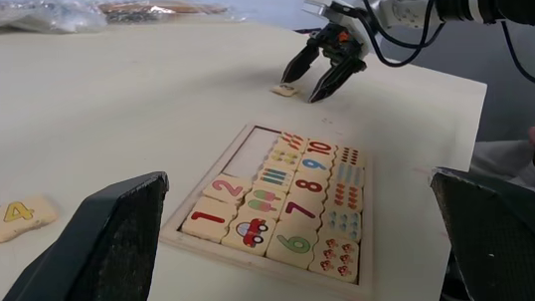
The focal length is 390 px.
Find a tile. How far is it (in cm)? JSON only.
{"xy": [207, 222], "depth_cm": 25.7}
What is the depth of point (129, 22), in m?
0.767
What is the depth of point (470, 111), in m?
0.583
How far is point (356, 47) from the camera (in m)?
0.499
